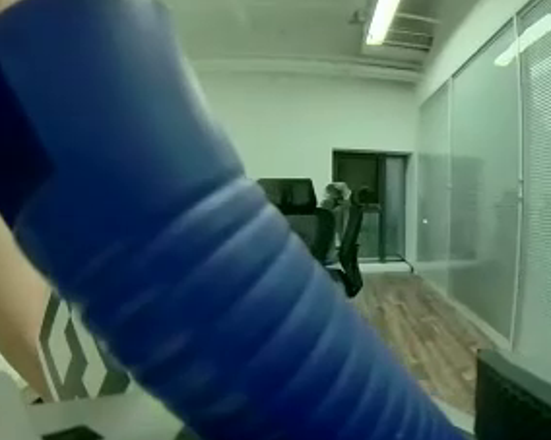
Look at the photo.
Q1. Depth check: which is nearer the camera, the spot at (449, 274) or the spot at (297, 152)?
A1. The spot at (449, 274)

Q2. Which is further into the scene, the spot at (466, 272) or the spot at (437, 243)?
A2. The spot at (437, 243)

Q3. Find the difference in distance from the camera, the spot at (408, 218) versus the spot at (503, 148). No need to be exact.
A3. 283 centimetres

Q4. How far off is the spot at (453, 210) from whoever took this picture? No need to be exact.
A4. 275 centimetres

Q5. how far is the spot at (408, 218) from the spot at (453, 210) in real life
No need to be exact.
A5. 183 centimetres

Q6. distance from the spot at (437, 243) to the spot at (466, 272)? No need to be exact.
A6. 88 centimetres

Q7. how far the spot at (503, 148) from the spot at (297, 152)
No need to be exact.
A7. 333 centimetres

